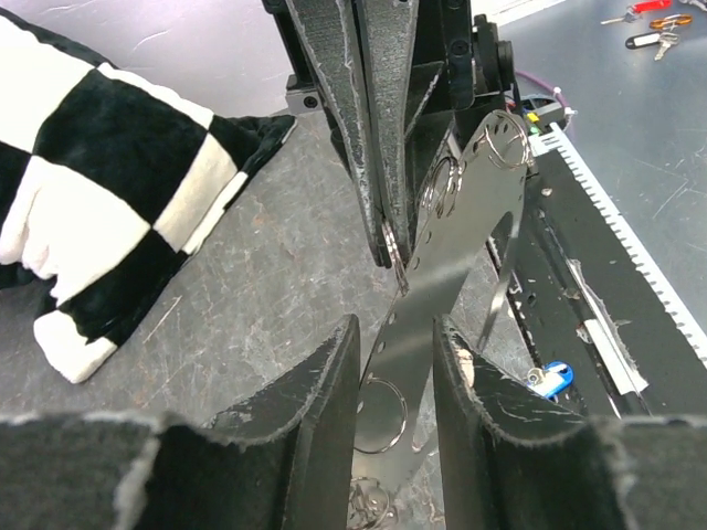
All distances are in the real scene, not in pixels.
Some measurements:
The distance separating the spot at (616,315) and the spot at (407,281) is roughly 30.6 cm.
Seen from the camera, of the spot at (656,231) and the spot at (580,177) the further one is the spot at (580,177).
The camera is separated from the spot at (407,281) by 15.8 cm.
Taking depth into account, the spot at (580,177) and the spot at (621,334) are 19.2 cm apart.
